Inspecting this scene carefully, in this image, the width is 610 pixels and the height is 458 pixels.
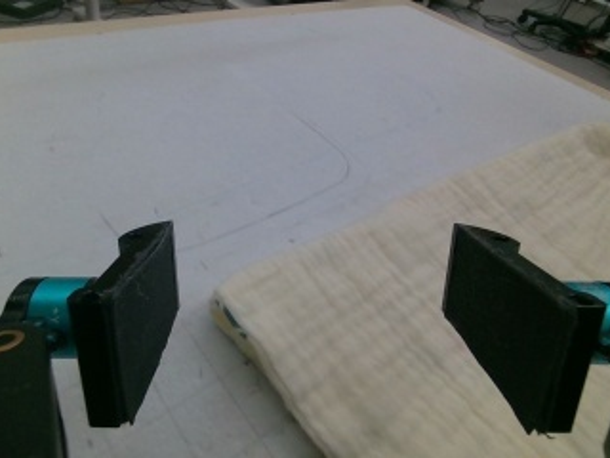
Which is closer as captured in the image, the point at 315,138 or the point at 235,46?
the point at 315,138

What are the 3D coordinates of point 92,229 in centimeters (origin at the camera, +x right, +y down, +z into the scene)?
(-9.4, 0.0, 17.6)

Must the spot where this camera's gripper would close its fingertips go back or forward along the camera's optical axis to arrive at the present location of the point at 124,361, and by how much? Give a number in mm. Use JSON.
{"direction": "back", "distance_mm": 46}

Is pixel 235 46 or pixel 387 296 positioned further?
pixel 235 46

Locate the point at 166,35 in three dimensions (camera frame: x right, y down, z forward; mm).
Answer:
(-115, -161, 334)

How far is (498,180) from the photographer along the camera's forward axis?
27.1 cm

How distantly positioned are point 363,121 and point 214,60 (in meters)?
0.126

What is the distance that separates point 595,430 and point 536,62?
447 millimetres

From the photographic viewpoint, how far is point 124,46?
0.305 meters

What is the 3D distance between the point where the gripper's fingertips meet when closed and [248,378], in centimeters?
6.0

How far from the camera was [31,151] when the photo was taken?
20.2 cm

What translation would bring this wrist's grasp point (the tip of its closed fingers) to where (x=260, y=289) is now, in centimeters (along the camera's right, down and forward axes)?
(-1.8, 1.6, 4.7)

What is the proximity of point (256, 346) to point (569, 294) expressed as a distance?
100 millimetres

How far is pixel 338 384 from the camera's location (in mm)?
152

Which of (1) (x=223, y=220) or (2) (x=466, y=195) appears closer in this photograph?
(1) (x=223, y=220)

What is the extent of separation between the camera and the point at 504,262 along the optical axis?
8.5 cm

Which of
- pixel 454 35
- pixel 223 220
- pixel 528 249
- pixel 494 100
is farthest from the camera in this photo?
pixel 454 35

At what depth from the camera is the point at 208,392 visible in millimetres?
139

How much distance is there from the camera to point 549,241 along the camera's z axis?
9.50 inches

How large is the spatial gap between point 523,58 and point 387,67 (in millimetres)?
205

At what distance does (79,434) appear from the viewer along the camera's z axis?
0.116m

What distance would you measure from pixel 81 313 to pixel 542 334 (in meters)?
0.078

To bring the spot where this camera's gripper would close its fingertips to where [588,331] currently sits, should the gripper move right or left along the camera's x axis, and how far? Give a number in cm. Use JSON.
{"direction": "right", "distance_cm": 4.5}

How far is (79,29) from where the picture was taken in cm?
31.2

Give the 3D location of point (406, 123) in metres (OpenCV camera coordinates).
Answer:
(0.073, -0.077, 0.308)

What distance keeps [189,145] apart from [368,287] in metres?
0.129

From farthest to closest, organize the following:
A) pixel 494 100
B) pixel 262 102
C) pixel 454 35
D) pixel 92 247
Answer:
pixel 454 35
pixel 494 100
pixel 262 102
pixel 92 247
